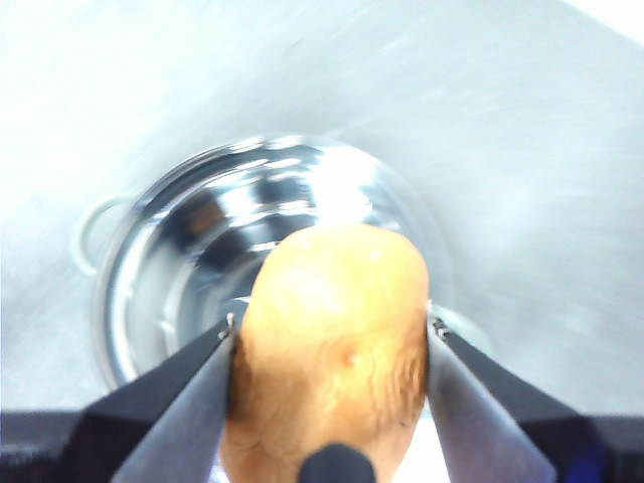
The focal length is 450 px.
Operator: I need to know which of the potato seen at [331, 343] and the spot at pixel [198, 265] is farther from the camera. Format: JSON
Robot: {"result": "spot at pixel [198, 265]"}
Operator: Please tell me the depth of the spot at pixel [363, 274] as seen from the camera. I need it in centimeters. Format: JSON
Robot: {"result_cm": 12}
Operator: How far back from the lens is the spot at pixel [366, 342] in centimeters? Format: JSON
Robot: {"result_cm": 12}
